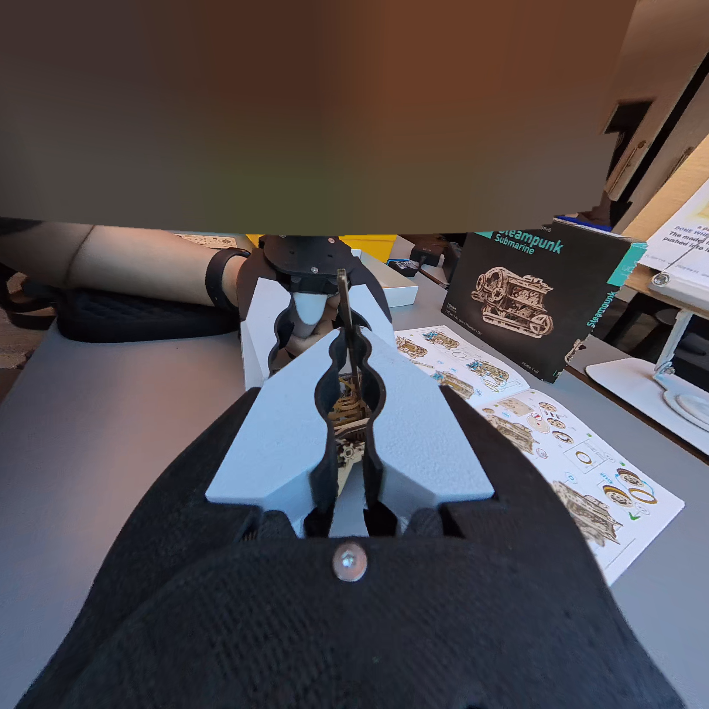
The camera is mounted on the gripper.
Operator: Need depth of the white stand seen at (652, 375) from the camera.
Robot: 0.429 m
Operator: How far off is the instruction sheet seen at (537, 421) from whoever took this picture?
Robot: 0.300 m
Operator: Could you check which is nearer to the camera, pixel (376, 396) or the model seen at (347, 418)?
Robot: pixel (376, 396)
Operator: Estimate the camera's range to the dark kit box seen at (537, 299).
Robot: 0.362 m
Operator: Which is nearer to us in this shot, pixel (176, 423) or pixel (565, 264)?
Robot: pixel (176, 423)
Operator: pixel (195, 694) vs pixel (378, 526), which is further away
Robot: pixel (378, 526)
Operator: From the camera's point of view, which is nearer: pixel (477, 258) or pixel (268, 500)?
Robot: pixel (268, 500)
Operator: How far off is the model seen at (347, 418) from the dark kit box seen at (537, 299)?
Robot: 0.304 m
